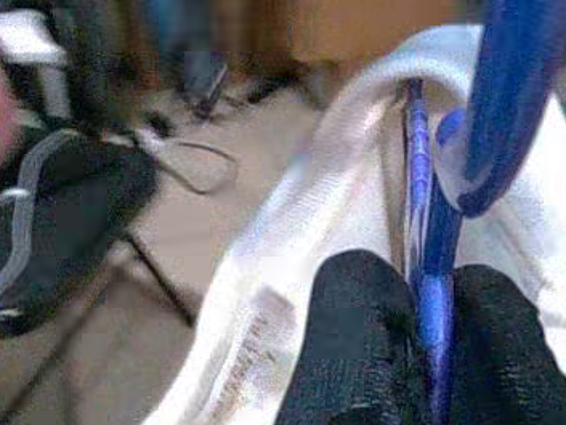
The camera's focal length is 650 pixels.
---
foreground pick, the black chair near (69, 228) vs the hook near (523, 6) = the hook
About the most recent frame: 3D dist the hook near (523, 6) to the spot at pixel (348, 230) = 3.0 inches
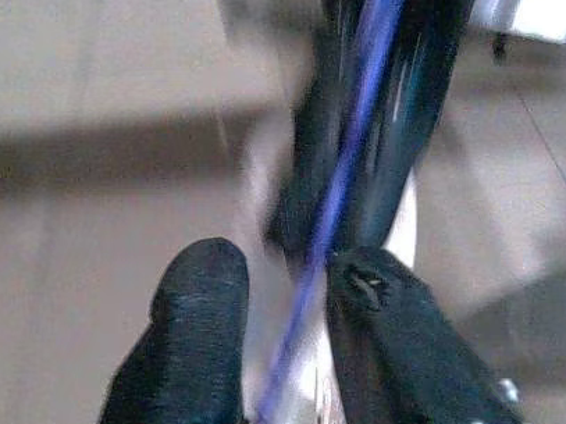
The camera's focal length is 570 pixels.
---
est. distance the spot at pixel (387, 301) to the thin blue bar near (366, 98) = 1.7 inches
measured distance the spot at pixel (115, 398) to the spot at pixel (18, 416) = 39.1 inches
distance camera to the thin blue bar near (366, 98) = 4.2 inches
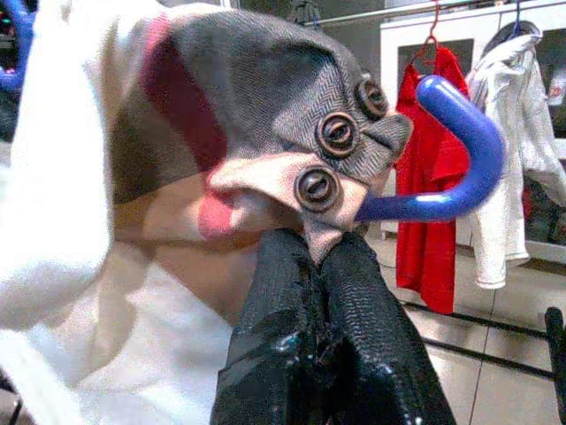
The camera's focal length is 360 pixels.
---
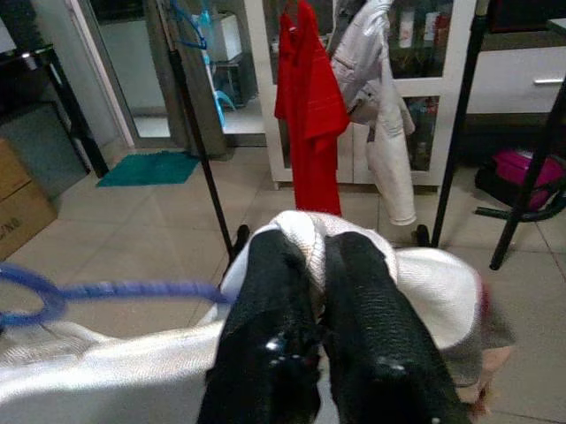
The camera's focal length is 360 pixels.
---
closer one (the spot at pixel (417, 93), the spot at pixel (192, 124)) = the spot at pixel (192, 124)
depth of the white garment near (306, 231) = 3.7 inches
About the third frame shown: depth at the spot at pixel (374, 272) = 2.8 inches
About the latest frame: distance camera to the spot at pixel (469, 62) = 29.9 inches
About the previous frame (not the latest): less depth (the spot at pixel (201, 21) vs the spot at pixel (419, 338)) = the spot at pixel (419, 338)
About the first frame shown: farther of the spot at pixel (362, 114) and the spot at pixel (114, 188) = the spot at pixel (114, 188)
